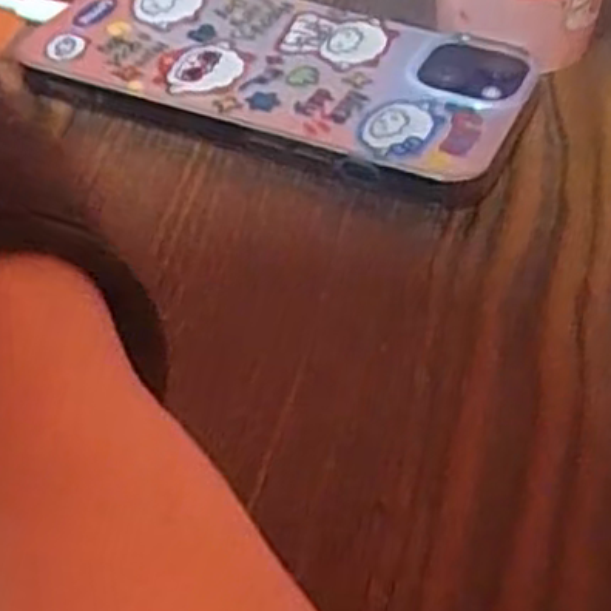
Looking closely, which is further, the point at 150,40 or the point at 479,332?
the point at 150,40

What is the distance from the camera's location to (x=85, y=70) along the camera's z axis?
30.6 centimetres

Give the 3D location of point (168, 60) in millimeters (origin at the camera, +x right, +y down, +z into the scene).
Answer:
(-40, -72, 308)

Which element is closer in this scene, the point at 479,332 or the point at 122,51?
the point at 479,332

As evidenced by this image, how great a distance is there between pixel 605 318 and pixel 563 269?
0.018 meters

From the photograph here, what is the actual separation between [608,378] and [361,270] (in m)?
0.065

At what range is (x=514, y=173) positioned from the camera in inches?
11.35

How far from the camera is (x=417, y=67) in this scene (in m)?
0.307

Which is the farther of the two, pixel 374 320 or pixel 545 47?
pixel 545 47

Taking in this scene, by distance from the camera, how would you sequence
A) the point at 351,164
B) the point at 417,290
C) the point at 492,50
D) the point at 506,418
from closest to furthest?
1. the point at 506,418
2. the point at 417,290
3. the point at 351,164
4. the point at 492,50

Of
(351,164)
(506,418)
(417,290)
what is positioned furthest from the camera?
(351,164)

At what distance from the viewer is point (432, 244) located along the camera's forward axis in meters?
0.264

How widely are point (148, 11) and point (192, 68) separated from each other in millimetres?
37

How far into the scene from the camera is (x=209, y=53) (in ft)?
1.022

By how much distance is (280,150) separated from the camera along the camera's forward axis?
28.6 centimetres

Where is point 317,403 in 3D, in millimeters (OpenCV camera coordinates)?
(3, 21, 228)

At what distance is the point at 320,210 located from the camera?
28.0cm

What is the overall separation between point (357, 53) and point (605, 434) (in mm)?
149

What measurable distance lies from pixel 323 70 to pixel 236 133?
3.6 centimetres

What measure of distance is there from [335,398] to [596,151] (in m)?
0.119

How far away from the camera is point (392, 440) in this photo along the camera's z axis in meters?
0.219

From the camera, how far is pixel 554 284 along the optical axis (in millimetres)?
253

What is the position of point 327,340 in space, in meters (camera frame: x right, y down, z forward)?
(0.005, 0.008, 0.242)
